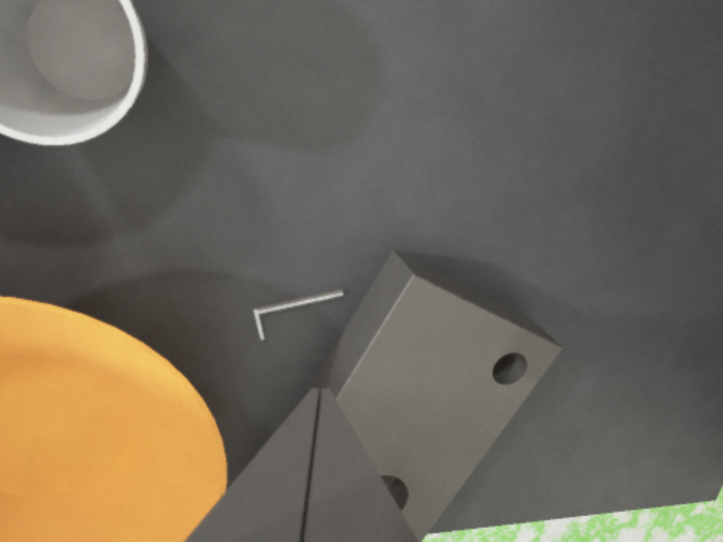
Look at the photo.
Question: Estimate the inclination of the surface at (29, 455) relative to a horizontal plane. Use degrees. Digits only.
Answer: 0

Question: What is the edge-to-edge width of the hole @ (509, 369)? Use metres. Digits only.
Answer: 0.016

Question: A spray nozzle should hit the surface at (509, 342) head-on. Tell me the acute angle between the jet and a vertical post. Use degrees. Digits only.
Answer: 0

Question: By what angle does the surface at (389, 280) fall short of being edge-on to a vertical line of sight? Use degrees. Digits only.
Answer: 0

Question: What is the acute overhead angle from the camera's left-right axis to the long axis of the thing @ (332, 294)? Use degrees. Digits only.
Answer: 7

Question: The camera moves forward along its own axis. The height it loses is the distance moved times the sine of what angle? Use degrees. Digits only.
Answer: 64

